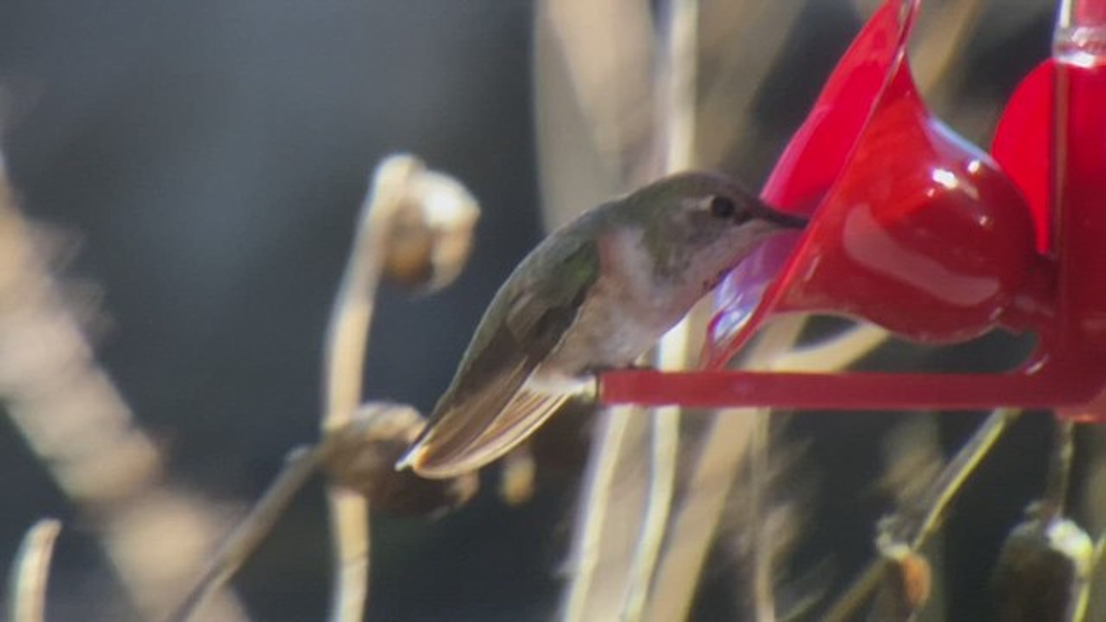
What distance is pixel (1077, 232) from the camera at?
37.0 centimeters
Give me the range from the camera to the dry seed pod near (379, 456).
47.6 centimeters
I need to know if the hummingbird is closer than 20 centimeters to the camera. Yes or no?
no
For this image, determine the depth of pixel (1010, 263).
37.6 centimeters
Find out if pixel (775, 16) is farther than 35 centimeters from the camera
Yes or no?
yes
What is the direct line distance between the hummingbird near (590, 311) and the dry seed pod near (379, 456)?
9.6 centimeters
